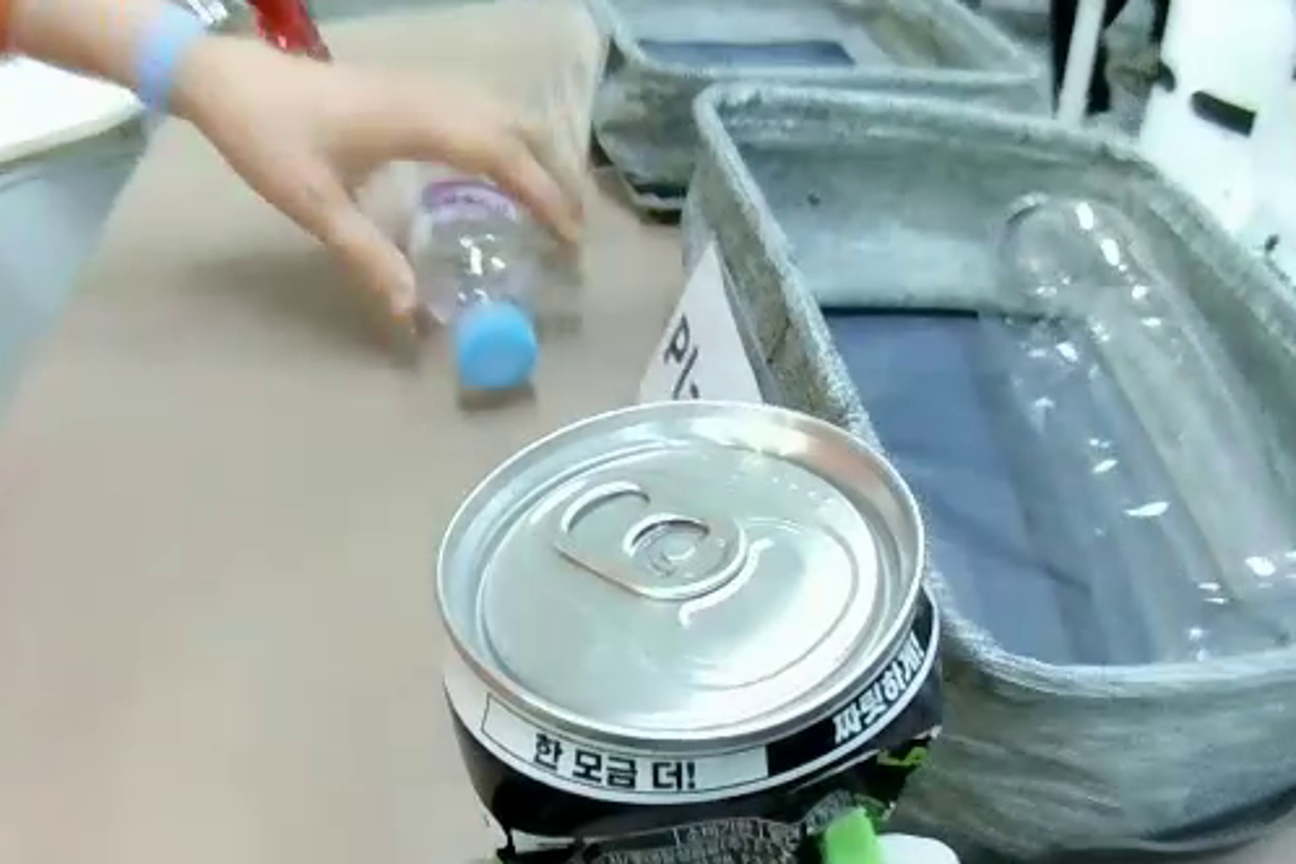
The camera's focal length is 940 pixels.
### A guess about which side of the can located at x=690, y=615 the blue cap located at x=495, y=342 is on turned out correct. Which side was guessed, right or left?
A. left
B. right
A

### Cropping steadily from the right border, which object starts losing pixels first: the can located at x=690, y=615 or the blue cap located at x=495, y=342?
A. the blue cap
B. the can
B

